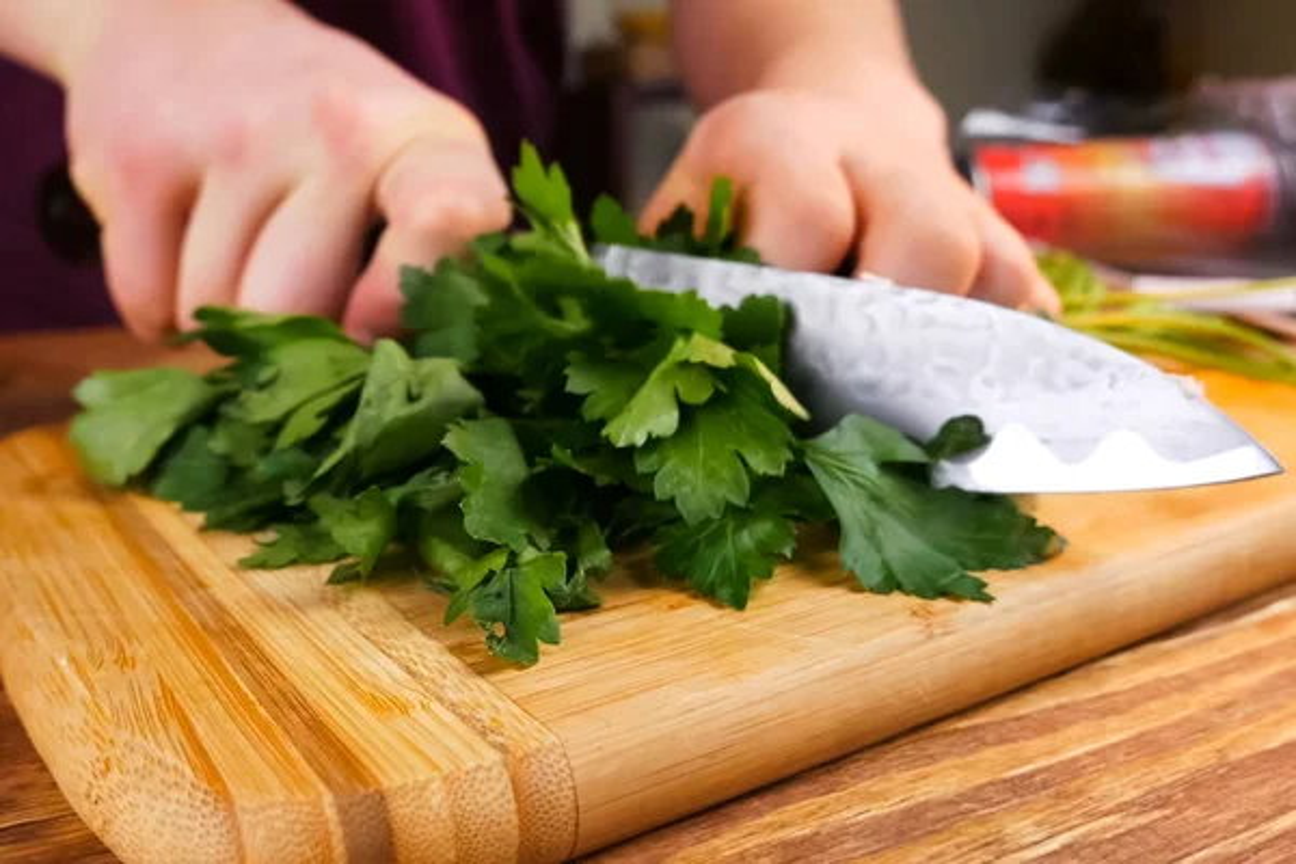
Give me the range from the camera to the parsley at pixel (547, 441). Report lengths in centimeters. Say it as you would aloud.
Thirty-eight centimetres
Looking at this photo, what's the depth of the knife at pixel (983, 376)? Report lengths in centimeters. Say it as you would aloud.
Thirty-nine centimetres
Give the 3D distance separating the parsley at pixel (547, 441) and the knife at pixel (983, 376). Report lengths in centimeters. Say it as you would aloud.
Nine centimetres
